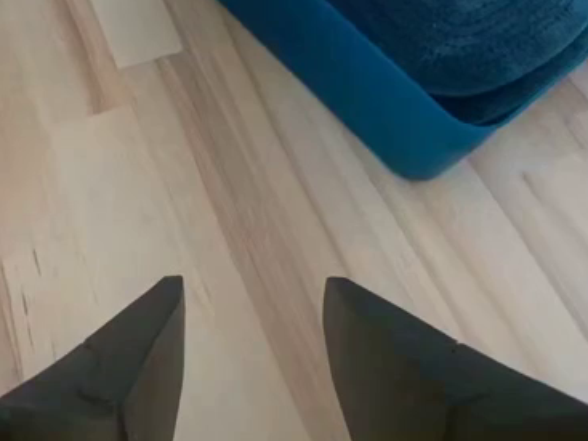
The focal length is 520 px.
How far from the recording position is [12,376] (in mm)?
217

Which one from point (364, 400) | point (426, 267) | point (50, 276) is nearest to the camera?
point (364, 400)

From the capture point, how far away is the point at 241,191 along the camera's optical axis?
0.274 meters

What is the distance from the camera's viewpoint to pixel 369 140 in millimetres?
293

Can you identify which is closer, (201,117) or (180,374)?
(180,374)

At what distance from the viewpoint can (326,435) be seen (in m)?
0.234

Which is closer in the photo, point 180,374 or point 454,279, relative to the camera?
point 180,374

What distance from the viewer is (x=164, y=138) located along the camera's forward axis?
279 millimetres

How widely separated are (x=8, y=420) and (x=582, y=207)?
32.8cm

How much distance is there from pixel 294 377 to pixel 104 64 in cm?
20.4

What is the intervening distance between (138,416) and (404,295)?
220mm

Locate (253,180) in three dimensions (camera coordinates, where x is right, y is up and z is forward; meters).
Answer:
(-0.022, 0.022, 0.278)

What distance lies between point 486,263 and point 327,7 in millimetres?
152

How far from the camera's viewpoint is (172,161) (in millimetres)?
274

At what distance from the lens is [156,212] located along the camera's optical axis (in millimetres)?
261

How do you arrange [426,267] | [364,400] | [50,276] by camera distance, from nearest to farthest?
[364,400] → [50,276] → [426,267]

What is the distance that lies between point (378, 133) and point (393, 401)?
0.708 ft

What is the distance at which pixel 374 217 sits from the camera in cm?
28.2

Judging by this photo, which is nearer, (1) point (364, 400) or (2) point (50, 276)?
(1) point (364, 400)

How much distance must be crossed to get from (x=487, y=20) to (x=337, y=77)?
8.1cm

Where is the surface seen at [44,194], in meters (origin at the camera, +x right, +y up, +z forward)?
(-0.130, 0.013, 0.253)

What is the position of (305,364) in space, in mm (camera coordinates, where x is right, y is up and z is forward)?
(4, -67, 245)

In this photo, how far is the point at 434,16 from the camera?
27.3 cm
